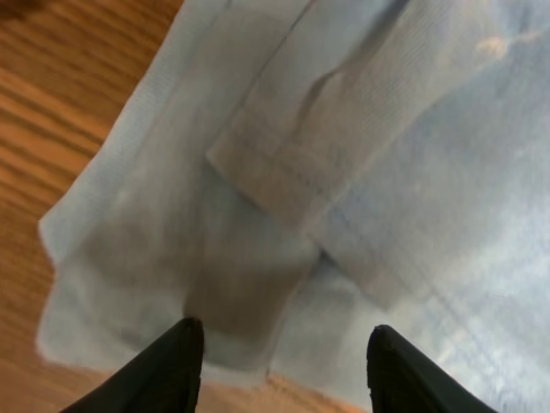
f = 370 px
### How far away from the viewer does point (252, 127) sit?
113 mm

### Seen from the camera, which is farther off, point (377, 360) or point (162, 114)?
Point (162, 114)

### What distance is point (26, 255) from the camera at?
127 mm

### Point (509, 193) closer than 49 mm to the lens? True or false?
False

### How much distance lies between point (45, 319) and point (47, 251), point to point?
26 mm

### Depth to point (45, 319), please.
133 mm

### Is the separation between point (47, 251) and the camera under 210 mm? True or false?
True

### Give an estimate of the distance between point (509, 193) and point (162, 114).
109 mm

